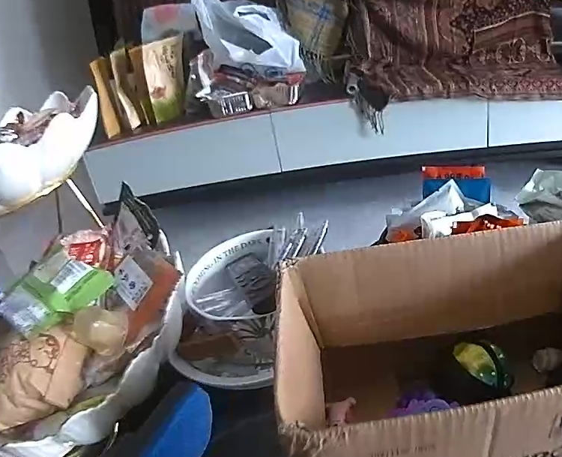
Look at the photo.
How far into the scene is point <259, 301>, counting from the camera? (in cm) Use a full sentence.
The estimated depth of point <259, 301> from the camera is 42.6 cm.
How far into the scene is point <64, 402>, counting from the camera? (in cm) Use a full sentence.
The estimated depth of point <64, 402> from the camera is 30.3 cm.
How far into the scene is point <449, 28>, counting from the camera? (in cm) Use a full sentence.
The estimated depth of point <449, 28> from the camera is 135.2 cm.
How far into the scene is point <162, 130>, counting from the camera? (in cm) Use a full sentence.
The estimated depth of point <162, 130> from the camera is 140.4 cm.
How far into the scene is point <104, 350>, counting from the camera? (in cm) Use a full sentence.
The estimated depth of point <104, 350> from the camera is 35.8 cm.
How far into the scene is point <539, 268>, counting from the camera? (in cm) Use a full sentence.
The estimated depth of point <539, 268> from the camera is 30.4 cm.
